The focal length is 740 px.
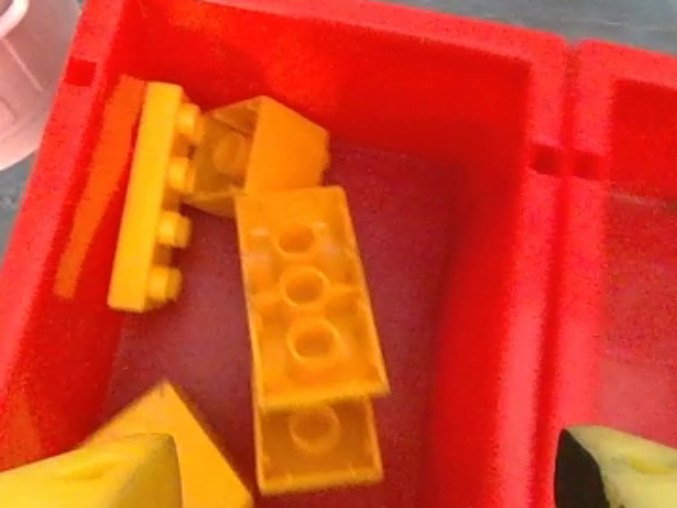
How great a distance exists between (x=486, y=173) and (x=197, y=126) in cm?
8.5

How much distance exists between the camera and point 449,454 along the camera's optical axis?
0.20 m

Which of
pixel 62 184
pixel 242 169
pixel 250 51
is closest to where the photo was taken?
pixel 62 184

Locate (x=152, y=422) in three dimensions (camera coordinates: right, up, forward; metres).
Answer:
(-0.048, -0.044, 0.197)

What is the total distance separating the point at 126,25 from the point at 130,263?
6.4 centimetres

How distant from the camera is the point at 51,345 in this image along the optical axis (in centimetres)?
17.5

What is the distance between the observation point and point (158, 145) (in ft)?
0.67

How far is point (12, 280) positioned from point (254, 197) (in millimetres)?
70

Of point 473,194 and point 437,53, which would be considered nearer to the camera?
point 437,53

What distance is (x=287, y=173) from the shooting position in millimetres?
223

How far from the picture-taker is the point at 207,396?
0.23 metres

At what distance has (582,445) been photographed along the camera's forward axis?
0.278 ft

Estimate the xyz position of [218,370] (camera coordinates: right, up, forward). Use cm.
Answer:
(-3.7, -3.5, 23.2)

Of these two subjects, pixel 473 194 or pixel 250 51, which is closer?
pixel 250 51

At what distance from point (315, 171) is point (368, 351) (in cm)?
6.7

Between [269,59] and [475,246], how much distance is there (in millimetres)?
78

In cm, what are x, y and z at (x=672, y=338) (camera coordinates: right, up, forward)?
(11.1, -2.8, 24.6)

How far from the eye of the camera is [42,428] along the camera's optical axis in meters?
0.18

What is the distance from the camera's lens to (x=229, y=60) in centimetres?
20.0

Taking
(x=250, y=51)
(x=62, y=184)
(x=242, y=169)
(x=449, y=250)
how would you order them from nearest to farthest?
1. (x=62, y=184)
2. (x=250, y=51)
3. (x=242, y=169)
4. (x=449, y=250)

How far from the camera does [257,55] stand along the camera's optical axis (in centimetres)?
19.6

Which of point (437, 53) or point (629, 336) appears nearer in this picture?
point (437, 53)
